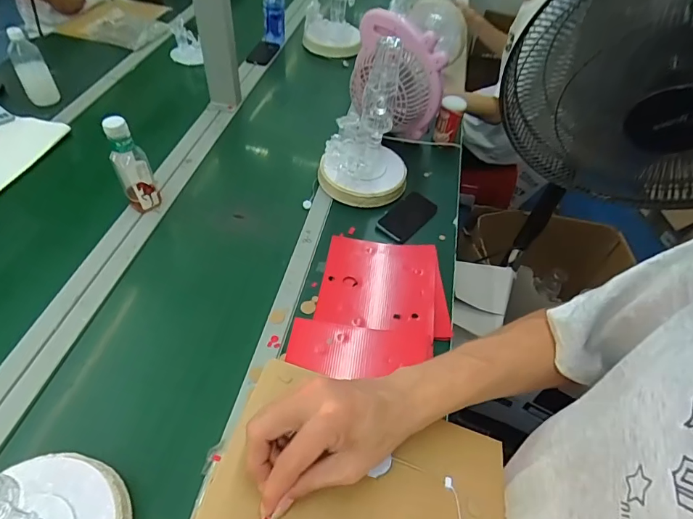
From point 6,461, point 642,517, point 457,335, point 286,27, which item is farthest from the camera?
point 286,27

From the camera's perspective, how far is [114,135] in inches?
32.63

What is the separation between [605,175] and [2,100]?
1542 millimetres

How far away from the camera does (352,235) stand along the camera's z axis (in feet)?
3.117

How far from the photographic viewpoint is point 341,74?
5.050ft

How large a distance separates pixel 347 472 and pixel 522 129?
2.019ft

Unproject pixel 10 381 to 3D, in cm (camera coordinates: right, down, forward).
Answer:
(-52.8, 19.2, 67.4)

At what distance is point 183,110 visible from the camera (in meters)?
1.657

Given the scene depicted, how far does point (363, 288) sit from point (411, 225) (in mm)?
215

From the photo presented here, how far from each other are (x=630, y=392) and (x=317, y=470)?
7.89 inches

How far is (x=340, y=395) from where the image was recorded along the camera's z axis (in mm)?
290

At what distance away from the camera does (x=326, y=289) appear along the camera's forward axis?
84.0 cm

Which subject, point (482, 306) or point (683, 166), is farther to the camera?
point (482, 306)

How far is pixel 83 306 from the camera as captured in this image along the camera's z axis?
0.780 m

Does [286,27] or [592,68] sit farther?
[286,27]

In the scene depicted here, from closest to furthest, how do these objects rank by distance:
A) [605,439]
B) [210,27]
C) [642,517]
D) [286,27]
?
[642,517] < [605,439] < [210,27] < [286,27]

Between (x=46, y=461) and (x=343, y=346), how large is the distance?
0.439m

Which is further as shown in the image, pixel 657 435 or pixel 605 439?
pixel 605 439

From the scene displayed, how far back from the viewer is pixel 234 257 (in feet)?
3.314

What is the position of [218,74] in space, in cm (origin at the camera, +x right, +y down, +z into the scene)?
(-35.3, -51.0, 117.8)

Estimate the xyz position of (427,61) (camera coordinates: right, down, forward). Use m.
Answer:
(0.184, -0.449, 0.969)

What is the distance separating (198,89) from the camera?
152.9 centimetres

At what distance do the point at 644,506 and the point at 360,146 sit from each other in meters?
0.967
